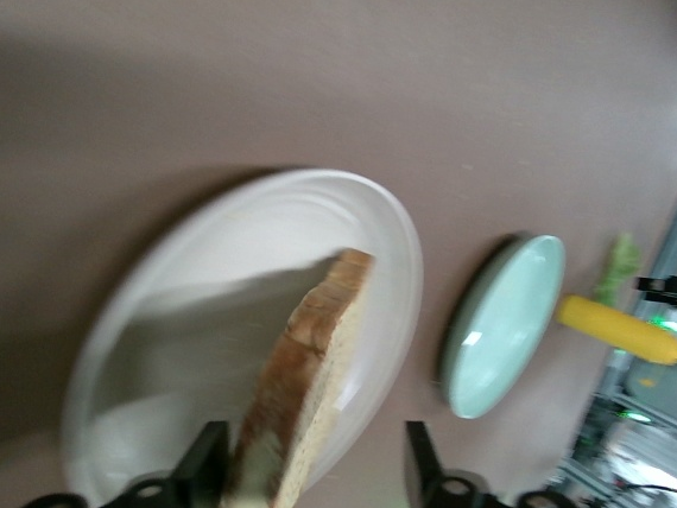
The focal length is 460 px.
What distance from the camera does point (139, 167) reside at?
6.63 inches

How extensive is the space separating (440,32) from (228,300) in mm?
189

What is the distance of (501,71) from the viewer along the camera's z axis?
1.070ft

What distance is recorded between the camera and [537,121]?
39.6 centimetres

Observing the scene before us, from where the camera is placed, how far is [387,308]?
312 mm

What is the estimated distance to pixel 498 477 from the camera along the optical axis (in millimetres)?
820

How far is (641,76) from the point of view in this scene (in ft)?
1.857

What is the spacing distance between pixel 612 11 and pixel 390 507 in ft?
1.754

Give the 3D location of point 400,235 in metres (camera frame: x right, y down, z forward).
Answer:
(0.039, -0.011, 0.287)

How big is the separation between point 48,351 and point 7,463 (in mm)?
47

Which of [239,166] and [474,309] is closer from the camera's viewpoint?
[239,166]

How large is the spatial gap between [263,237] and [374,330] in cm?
12.6

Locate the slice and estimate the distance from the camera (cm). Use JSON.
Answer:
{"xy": [305, 393], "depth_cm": 14.4}

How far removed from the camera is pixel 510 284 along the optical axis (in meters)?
0.472

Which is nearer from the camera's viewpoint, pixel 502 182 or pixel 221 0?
pixel 221 0

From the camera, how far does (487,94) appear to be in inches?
12.72

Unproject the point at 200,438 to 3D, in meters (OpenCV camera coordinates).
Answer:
(-0.044, 0.058, 0.143)

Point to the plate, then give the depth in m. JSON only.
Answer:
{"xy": [200, 277], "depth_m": 0.199}

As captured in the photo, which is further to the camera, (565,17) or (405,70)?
(565,17)
